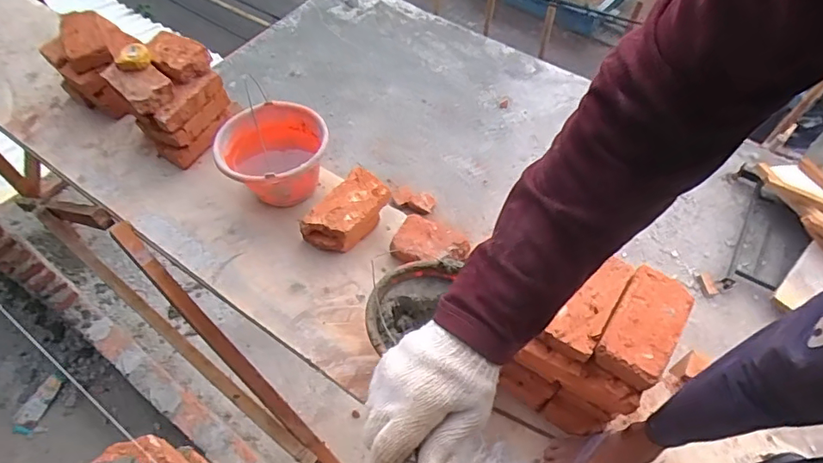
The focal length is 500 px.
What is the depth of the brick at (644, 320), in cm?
81.6
